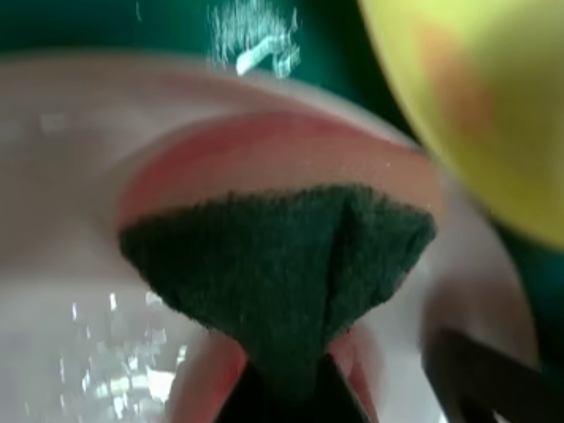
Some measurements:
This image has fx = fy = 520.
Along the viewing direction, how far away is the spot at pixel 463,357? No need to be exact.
0.12 m
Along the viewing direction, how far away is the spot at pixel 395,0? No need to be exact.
0.10 m
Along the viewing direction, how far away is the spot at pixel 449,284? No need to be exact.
0.13 m
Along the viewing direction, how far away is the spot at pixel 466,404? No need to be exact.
0.12 m
